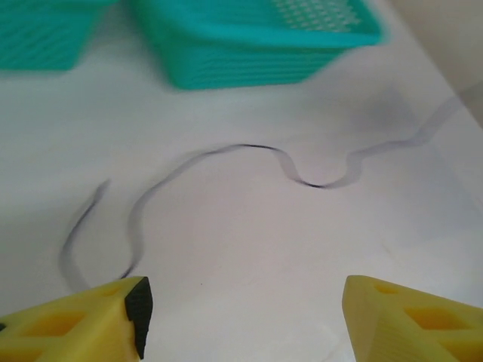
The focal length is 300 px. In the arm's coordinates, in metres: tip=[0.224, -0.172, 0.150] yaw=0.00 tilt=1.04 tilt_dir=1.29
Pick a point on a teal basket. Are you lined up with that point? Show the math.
Teal basket: pixel (212, 43)
Where the gripper would land if lowered vertically: (163, 324)
Error right in the image ~ -0.003 m
Error up in the image ~ 0.184 m
Image right, in the arm's axes = (cos(yaw), sin(yaw)) = (cos(0.00), sin(0.00)) = (1.000, 0.000)
Image up, in the arm's axes = (-sin(yaw), cos(yaw)) = (0.000, 1.000)
Move = error right * image right + error up * image up = -0.003 * (1.000, 0.000) + 0.184 * (0.000, 1.000) = (-0.003, 0.184) m
New position = tip + move = (0.224, -0.172) + (-0.003, 0.184) = (0.221, 0.012) m
Distance to move = sqrt((-0.003)**2 + 0.184**2) = 0.184 m
Lined up (within 0.02 m)? 0.184 >= 0.02, so no
